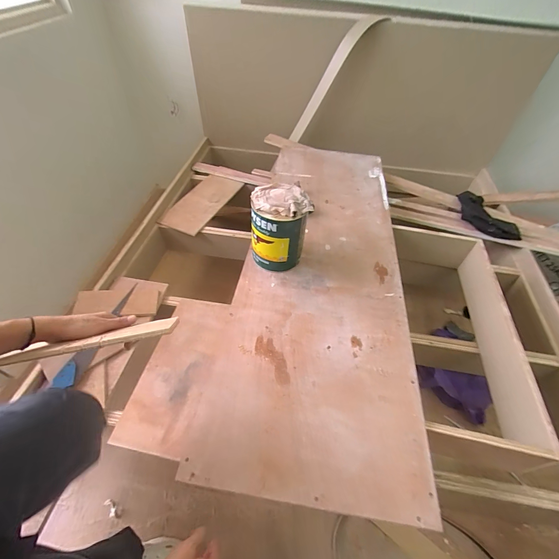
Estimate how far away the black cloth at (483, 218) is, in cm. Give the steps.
Opposite edges: (456, 195), (520, 240)
True span: about 34.5 cm
Apparent span = sqrt((520 - 456)^2 + (240 - 195)^2) = 78 px
Focal length: about 300 px
Depth = focal length * true span / apparent span = 300 * 34.5 / 78 = 132.7 cm
